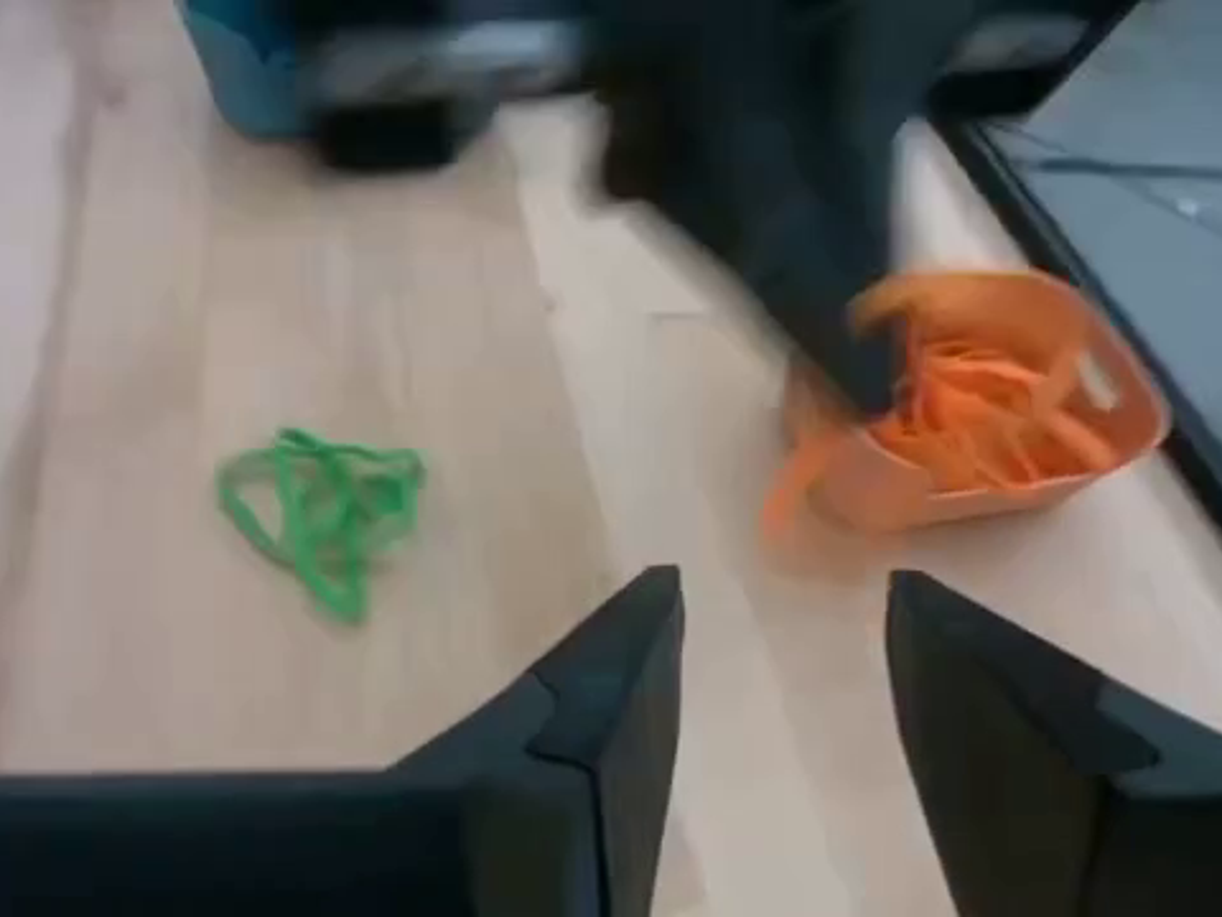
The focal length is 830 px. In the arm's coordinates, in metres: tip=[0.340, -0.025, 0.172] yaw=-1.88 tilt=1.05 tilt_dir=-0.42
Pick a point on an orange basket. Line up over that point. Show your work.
Orange basket: pixel (1022, 314)
Where the gripper would land: (624, 891)
Gap right in the image ~ 0.173 m
Gap up in the image ~ 0.251 m
Image right, in the arm's axes = (cos(yaw), sin(yaw)) = (cos(-1.88), sin(-1.88)) = (-0.304, -0.953)
Image up, in the arm's axes = (-sin(yaw), cos(yaw)) = (0.953, -0.304)
Move = gap right * image right + gap up * image up = 0.173 * (-0.304, -0.953) + 0.251 * (0.953, -0.304) = (0.187, -0.241) m
Goal = tip + move = (0.340, -0.025) + (0.187, -0.241) = (0.527, -0.266) m
Distance to move = sqrt(0.187**2 + (-0.241)**2) = 0.305 m
Already lined up (within 0.02 m)? 0.305 >= 0.02, so no
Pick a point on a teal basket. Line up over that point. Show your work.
Teal basket: pixel (240, 42)
Where the gripper would land: (624, 891)
Gap right in the image ~ -0.197 m
Gap up in the image ~ 0.310 m
Image right, in the arm's axes = (cos(yaw), sin(yaw)) = (cos(-1.88), sin(-1.88)) = (-0.304, -0.953)
Image up, in the arm's axes = (-sin(yaw), cos(yaw)) = (0.953, -0.304)
Move = gap right * image right + gap up * image up = -0.197 * (-0.304, -0.953) + 0.310 * (0.953, -0.304) = (0.355, 0.094) m
Goal = tip + move = (0.340, -0.025) + (0.355, 0.094) = (0.695, 0.069) m
Distance to move = sqrt(0.355**2 + 0.094**2) = 0.367 m
Already lined up (within 0.02 m)? 0.367 >= 0.02, so no
